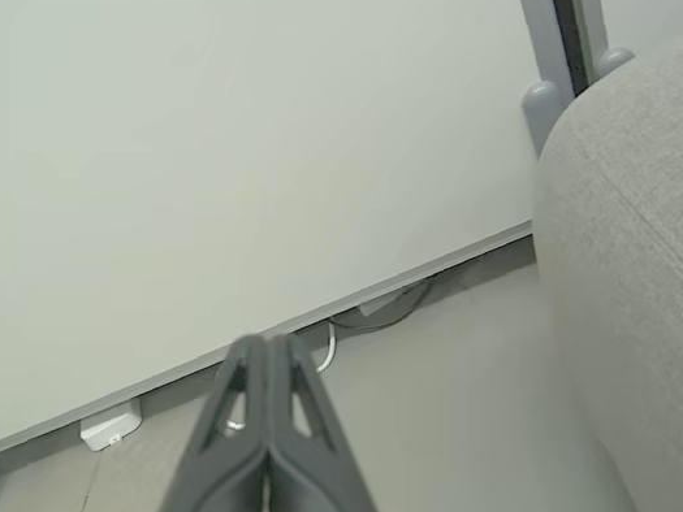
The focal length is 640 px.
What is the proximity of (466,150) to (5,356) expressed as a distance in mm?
660

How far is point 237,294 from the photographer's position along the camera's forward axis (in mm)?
817

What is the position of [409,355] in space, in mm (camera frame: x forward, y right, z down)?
(824, 85, 129)

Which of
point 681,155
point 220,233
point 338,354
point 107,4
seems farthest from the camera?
point 338,354

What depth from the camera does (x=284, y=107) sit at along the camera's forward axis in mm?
703

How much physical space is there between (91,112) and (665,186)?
56.2 cm

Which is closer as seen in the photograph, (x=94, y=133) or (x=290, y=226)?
(x=94, y=133)

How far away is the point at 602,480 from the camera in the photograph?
1.924 ft

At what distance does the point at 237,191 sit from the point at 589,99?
410mm

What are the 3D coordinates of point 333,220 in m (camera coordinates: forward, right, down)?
(0.781, -0.012, -0.042)

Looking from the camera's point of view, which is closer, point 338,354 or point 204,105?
point 204,105

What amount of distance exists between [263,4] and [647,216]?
450 mm

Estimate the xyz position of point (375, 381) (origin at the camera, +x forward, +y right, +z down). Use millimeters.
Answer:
(806, 42, 160)

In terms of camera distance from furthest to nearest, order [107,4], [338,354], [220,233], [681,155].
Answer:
[338,354], [220,233], [107,4], [681,155]

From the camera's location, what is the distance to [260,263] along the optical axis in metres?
0.799

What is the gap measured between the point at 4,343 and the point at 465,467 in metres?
0.618

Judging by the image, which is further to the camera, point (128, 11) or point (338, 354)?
point (338, 354)

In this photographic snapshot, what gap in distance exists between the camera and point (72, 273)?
2.538ft

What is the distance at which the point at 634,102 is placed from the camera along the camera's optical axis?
40.8cm

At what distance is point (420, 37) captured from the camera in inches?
27.00

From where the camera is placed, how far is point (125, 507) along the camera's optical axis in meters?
0.797

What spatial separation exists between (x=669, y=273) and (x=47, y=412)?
85.3 cm

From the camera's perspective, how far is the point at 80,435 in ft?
3.184
